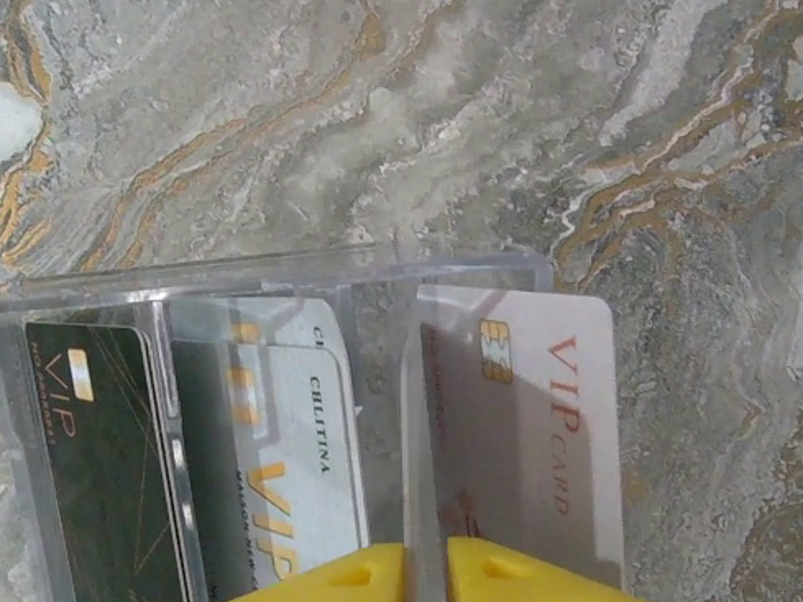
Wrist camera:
**On the wrist camera, does the arm need to shift up or down to be pointed dead at the pale VIP card @ [524, 427]?**
Up

**Report fingertip-to-dark card @ [105, 478] range. A rough figure will do.**
8 cm

**If the end effector travels 3.5 cm straight along where it's pointed, does it stop short of the pale VIP card @ [524, 427]? Answer yes or no.**
No

**What direction, left or right, puts the gripper in line with the pale VIP card @ [524, 427]?**
Right

